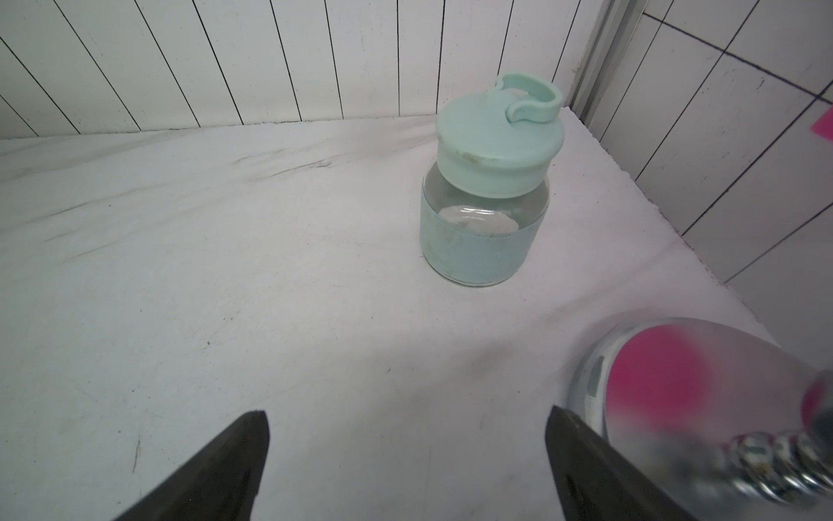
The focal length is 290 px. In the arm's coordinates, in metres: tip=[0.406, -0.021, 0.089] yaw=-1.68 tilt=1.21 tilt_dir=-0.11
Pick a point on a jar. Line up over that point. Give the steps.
Jar: at (484, 216)
Going straight down, the gripper lands at: (407, 468)
Error right in the image ≈ 0.041 m
Error up in the image ≈ 0.096 m
Image right, in the arm's axes = (cos(yaw), sin(yaw)) = (cos(-1.68), sin(-1.68)) = (-0.109, -0.994)
Image up, in the arm's axes = (-sin(yaw), cos(yaw)) = (0.994, -0.109)
Move = error right × image right + error up × image up = 0.041 × (-0.109, -0.994) + 0.096 × (0.994, -0.109) = (0.091, -0.051) m
Goal = tip + move = (0.406, -0.021) + (0.091, -0.051) = (0.497, -0.072) m
Distance to move = √(0.091² + (-0.051)²) = 0.104 m
Already lined up (within 0.02 m)? 0.104 ≥ 0.02, so no
